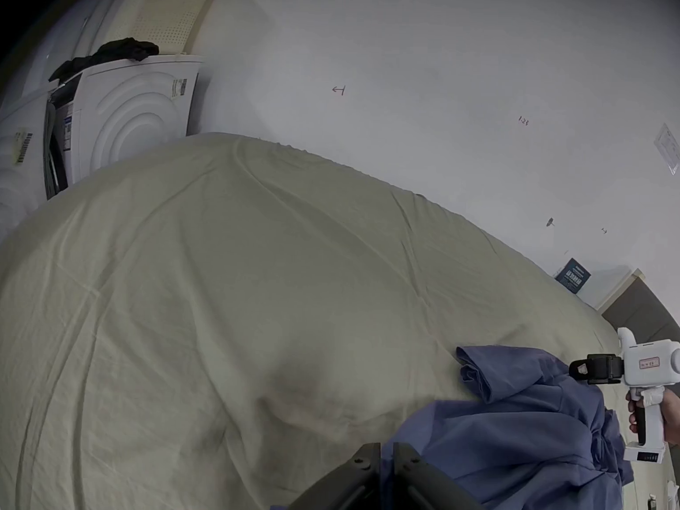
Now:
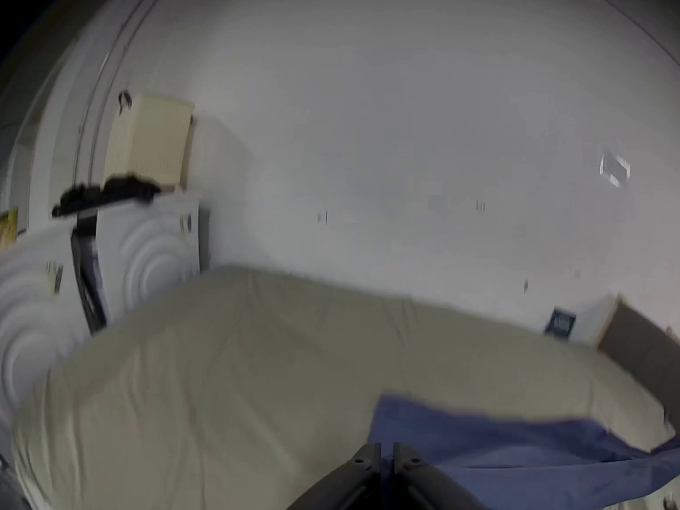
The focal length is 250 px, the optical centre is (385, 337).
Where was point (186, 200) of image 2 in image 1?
[185, 62]
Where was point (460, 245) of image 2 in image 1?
[491, 155]
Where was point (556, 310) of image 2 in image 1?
[572, 262]
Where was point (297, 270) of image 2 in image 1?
[296, 145]
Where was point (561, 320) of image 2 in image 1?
[574, 273]
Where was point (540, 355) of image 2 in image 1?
[553, 297]
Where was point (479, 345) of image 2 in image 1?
[494, 261]
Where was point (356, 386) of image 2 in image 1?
[341, 253]
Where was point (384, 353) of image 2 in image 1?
[384, 229]
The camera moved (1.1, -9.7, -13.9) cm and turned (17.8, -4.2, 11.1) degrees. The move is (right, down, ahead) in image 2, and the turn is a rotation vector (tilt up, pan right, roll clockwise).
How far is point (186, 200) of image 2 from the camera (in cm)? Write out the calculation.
Match in image 1: (185, 62)
Lens distortion: too large to triangulate
Depth by eye ≈ 74.2 cm
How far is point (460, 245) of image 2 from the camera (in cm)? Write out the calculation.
Match in image 1: (491, 155)
Lens distortion: too large to triangulate
Depth by eye ≈ 101.4 cm
